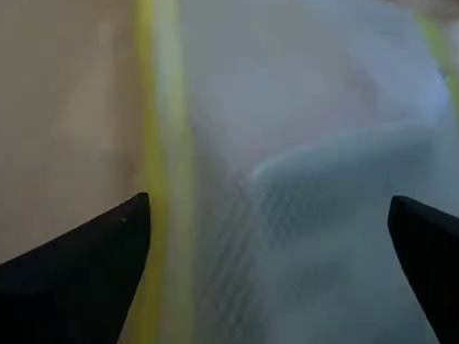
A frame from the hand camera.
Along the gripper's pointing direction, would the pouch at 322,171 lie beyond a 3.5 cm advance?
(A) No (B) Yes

(B) Yes

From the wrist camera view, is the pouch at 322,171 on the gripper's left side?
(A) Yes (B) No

(B) No

